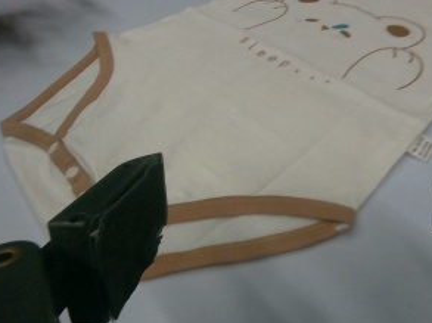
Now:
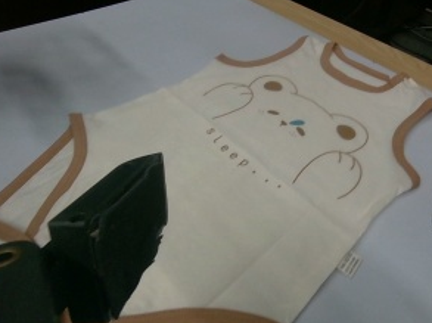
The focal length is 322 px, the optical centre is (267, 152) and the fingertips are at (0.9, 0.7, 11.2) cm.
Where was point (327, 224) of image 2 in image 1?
[389, 112]
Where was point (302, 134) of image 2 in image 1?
[348, 36]
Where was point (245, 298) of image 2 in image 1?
[300, 185]
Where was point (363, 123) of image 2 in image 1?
[417, 21]
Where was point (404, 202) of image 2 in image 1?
out of view
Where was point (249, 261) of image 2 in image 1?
[301, 150]
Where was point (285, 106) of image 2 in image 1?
[325, 14]
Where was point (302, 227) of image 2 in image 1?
[360, 116]
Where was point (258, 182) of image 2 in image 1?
[303, 79]
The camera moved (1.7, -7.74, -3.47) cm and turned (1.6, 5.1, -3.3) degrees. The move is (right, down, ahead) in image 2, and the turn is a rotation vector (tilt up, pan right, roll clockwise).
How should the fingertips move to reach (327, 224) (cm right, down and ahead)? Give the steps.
In image 1: (389, 112)
Lens distortion: small
With the camera's turn undone = (389, 112) rotated by (-1.6, -5.1, 3.3) degrees = (359, 128)
Parallax in y = 128 - 224 = -96 px
Pixels from centre = 128 - 152 = -24 px
Depth = (focal length * move down - pixels from centre * move ahead) / parallax = (322 * (-7.74) - (-24) * (-3.47)) / (-96) = (-2492.28 - 83.28) / (-96) = -2575.56 / (-96) = 26.8 cm
Right of the camera = (x - centre x) * depth / focal length = (327 - 267) * 26.8 / 322 = 5.0 cm
Down from the camera = (y - centre y) * depth / focal length = (224 - 152) * 26.8 / 322 = 6.0 cm
Offset = (right, down, depth) - fingertips = (5.0, 6.0, 26.8) - (0.9, 0.7, 11.2) = (4.1, 5.3, 15.6) cm
Between the fingers? no
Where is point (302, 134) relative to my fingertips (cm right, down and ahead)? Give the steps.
In image 1: (348, 36)
Lens distortion: small
With the camera's turn undone = (348, 36) rotated by (-1.6, -5.1, 3.3) degrees = (324, 52)
Parallax in y = 52 - 134 = -82 px
Pixels from centre = 52 - 152 = -100 px
Depth = (focal length * move down - pixels from centre * move ahead) / parallax = (322 * (-7.74) - (-100) * (-3.47)) / (-82) = (-2492.28 - 347) / (-82) = -2839.28 / (-82) = 34.6 cm
Right of the camera = (x - centre x) * depth / focal length = (302 - 267) * 34.6 / 322 = 3.8 cm
Down from the camera = (y - centre y) * depth / focal length = (134 - 152) * 34.6 / 322 = -1.9 cm
Offset = (right, down, depth) - fingertips = (3.8, -1.9, 34.6) - (0.9, 0.7, 11.2) = (2.9, -2.6, 23.4) cm
Between the fingers? no
